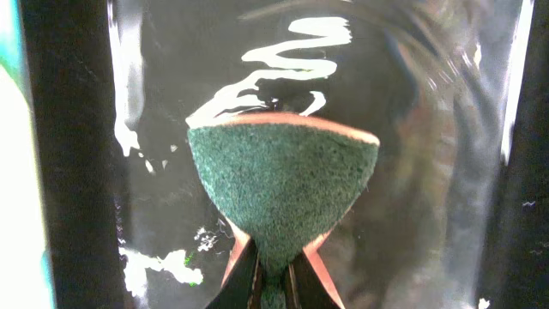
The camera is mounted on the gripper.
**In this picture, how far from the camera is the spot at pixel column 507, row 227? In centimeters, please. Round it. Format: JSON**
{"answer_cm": 12}

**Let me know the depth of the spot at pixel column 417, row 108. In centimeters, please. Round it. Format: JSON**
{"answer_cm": 12}

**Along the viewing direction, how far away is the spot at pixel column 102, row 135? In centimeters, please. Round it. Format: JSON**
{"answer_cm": 12}

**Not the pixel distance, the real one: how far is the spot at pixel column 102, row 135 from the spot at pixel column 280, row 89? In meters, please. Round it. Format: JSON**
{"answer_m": 0.08}

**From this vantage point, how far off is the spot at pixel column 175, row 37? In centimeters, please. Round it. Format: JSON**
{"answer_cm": 12}

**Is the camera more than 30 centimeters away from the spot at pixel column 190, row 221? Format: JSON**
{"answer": false}

